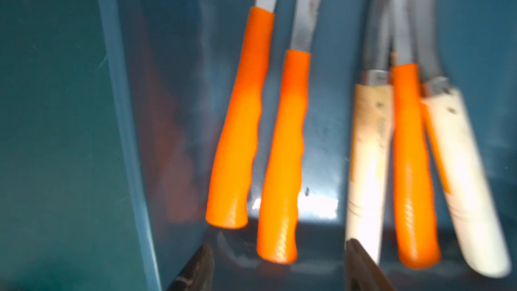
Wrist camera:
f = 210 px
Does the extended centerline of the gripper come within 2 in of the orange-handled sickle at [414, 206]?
nope
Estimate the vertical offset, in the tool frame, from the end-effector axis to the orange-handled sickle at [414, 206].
The up/down move of the end effector in its own frame that lines it up with the orange-handled sickle at [414, 206] is 2.3 cm down.
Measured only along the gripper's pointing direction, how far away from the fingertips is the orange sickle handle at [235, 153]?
Projected onto the approach axis, the distance from the fingertips to the orange sickle handle at [235, 153] comes to 7.1 cm.
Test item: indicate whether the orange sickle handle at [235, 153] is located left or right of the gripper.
For alignment with the orange sickle handle at [235, 153], the direction of travel is left.
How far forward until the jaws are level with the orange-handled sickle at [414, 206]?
The forward distance from the fingertips along the tool axis to the orange-handled sickle at [414, 206] is 5.7 cm.
